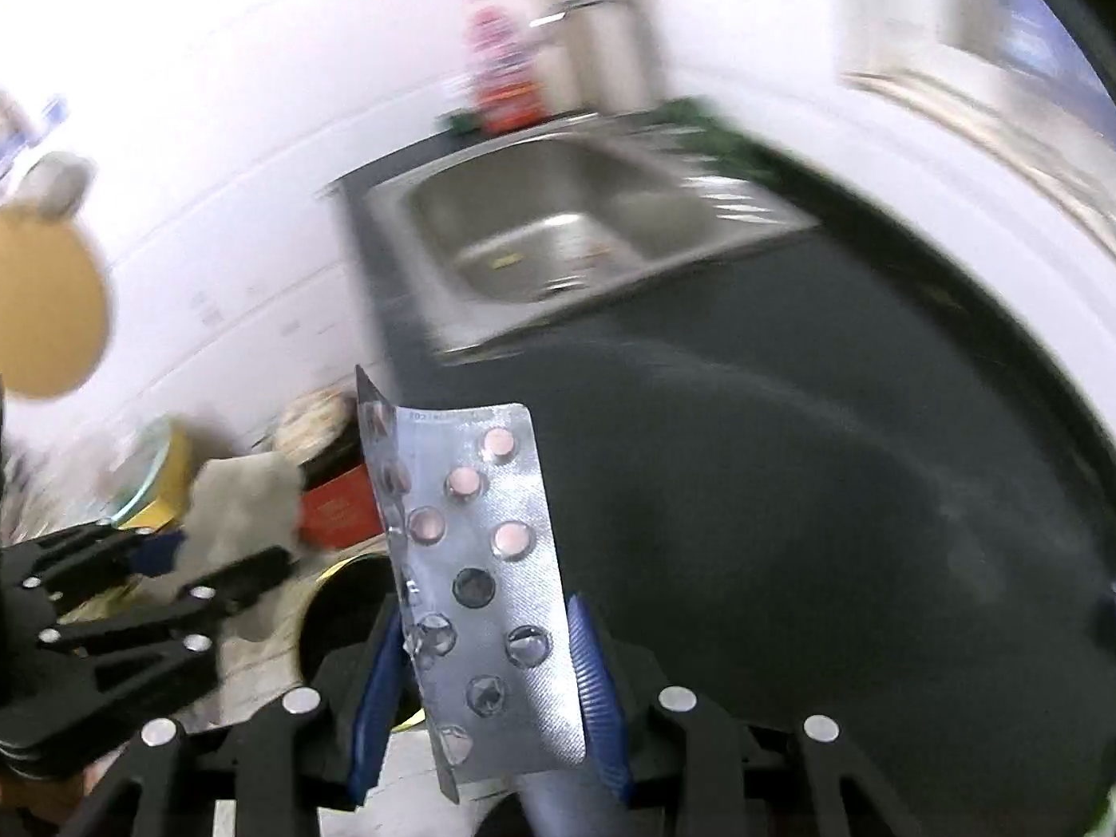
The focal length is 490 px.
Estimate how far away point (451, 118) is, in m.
0.730
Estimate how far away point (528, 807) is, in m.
0.218
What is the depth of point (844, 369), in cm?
29.1
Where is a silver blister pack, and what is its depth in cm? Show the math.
Pixel: (458, 489)
Edges: (396, 581), (555, 551)
Span in the image = √((555 − 396)² + (581 − 551)²) = 162 px
Actual span ≈ 4.1 cm
Depth = focal length × actual span / span in the image = 490 × 4.1 / 162 = 12.4 cm
